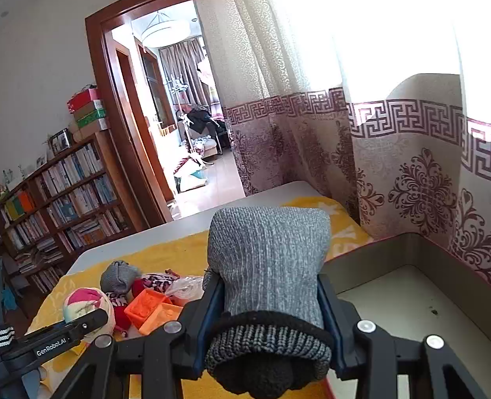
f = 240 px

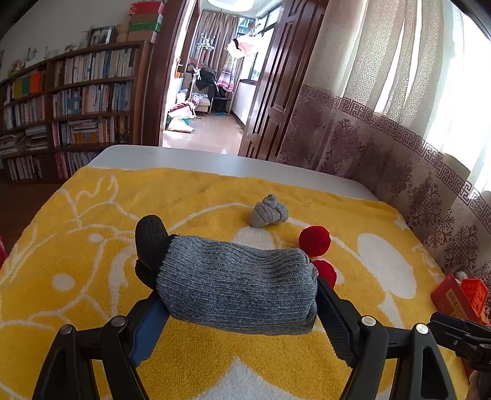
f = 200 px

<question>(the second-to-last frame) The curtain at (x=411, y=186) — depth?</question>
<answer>around 12.1 inches</answer>
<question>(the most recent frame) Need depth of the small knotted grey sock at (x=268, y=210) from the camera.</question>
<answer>around 10.3 inches</answer>
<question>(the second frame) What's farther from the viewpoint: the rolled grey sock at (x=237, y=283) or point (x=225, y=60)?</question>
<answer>point (x=225, y=60)</answer>
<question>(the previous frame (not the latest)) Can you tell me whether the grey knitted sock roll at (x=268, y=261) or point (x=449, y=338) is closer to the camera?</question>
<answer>the grey knitted sock roll at (x=268, y=261)</answer>
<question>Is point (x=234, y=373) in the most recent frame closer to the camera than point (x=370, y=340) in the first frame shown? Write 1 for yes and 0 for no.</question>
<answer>0</answer>
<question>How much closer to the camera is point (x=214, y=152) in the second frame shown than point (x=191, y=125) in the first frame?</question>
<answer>78.6 inches</answer>
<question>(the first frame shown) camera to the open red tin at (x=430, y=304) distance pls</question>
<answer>around 7.7 inches</answer>
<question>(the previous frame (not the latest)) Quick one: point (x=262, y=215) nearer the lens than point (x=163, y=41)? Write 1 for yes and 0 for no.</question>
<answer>1</answer>
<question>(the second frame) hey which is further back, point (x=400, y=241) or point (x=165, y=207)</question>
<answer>point (x=400, y=241)</answer>
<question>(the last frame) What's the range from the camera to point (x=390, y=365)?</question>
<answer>around 4.7 inches</answer>
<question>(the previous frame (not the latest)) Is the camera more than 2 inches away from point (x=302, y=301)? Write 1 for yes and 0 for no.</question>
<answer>1</answer>
